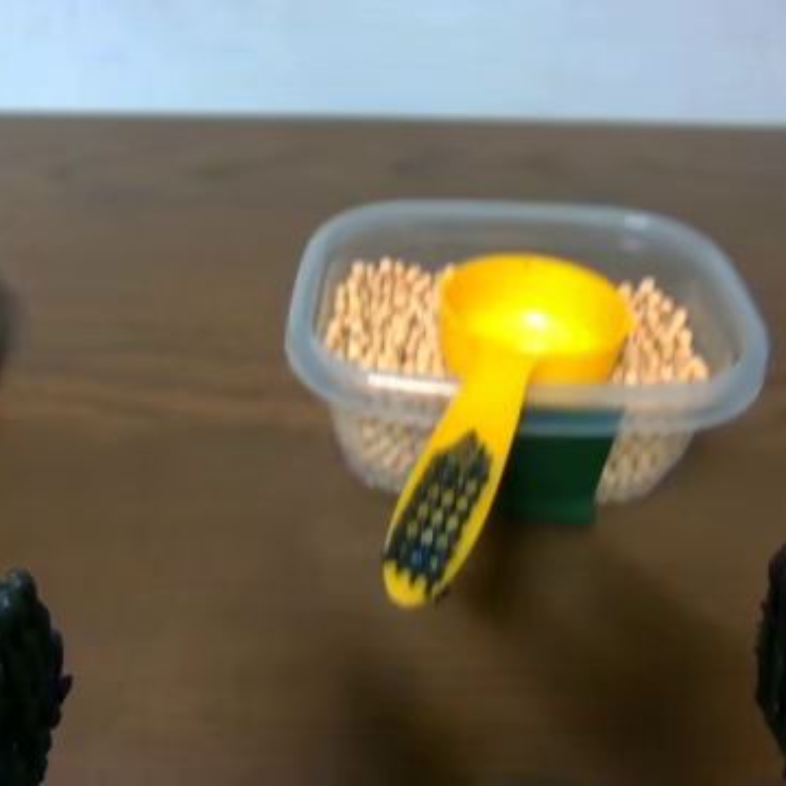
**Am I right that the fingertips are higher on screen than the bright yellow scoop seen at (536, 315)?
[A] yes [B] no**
B

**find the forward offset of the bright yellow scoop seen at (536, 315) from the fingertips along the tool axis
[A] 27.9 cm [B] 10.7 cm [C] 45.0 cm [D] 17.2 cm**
D

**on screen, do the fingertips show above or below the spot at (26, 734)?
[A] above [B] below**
A

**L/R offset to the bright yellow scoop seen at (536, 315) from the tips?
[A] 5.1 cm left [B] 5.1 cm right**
B

